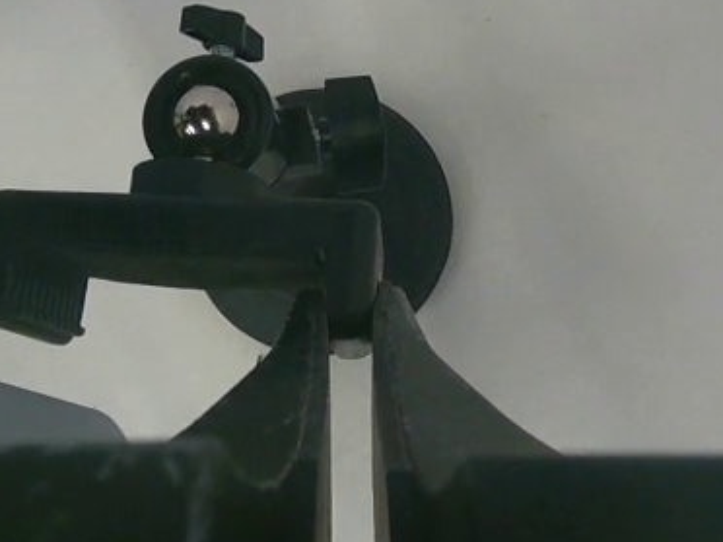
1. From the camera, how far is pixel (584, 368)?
Approx. 0.309 metres.
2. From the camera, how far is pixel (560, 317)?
Approx. 0.311 metres.
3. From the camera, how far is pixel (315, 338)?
Approx. 0.117 metres.
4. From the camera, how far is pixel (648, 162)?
Approx. 0.309 metres.
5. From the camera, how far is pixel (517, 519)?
Approx. 0.033 metres.
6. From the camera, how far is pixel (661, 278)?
Approx. 0.306 metres.
